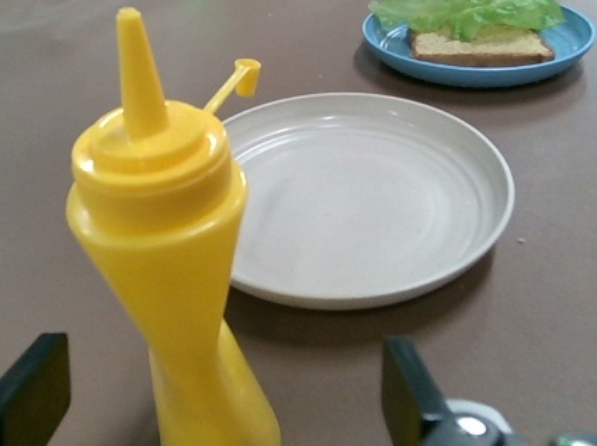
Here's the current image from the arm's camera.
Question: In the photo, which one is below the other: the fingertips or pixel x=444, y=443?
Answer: In the photo, pixel x=444, y=443 is below the fingertips.

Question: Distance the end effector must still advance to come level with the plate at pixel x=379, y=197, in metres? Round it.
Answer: Around 0.17 m forward.

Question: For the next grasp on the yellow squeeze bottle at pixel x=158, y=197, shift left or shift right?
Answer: Left, that's it.

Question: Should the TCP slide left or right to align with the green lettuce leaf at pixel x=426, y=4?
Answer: Should be right.

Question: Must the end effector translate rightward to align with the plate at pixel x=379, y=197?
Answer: Yes.

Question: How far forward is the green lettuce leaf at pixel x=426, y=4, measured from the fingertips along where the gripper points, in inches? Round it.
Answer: About 15 in along the axis.

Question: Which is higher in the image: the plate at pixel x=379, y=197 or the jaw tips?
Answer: The plate at pixel x=379, y=197 is higher in the image.

